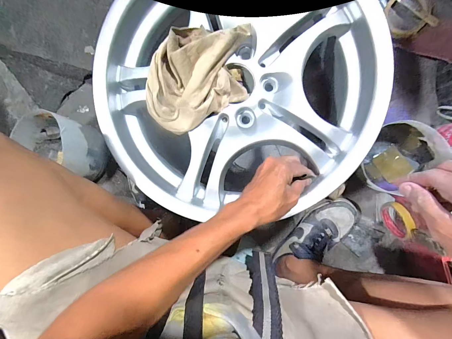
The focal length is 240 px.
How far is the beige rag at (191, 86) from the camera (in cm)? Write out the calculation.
Opposite edges: (182, 27), (182, 134)
Actual size ≈ 17.2 cm
Size in pixels = 134 − 27 = 107 px
Distance from the camera = focal length × actual size ÷ size in pixels = 240 × 17.2 ÷ 107 = 38.6 cm
